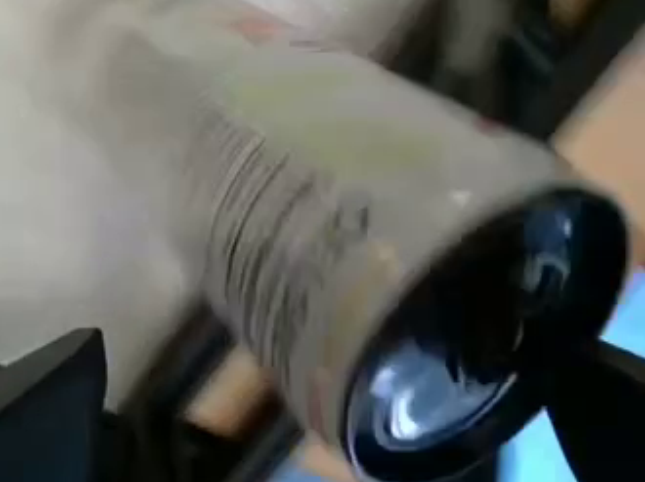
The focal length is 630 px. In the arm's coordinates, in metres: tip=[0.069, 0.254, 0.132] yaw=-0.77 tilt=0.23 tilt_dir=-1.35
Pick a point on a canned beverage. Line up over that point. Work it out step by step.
Canned beverage: at (401, 246)
Spot straight below the gripper: (333, 352)
Gap right in the image ≈ 0.004 m
Gap up in the image ≈ 0.029 m
Image right, in the arm's axes = (cos(yaw), sin(yaw)) = (cos(-0.77), sin(-0.77)) = (0.718, -0.696)
Image up, in the arm's axes = (-sin(yaw), cos(yaw)) = (0.696, 0.718)
Move = gap right × image right + gap up × image up = 0.004 × (0.718, -0.696) + 0.029 × (0.696, 0.718) = (0.023, 0.018) m
New position = tip + move = (0.069, 0.254) + (0.023, 0.018) = (0.092, 0.272) m
Length of the move = √(0.023² + 0.018²) = 0.029 m
Lined up before moving (within 0.02 m)? 0.029 ≥ 0.02, so no
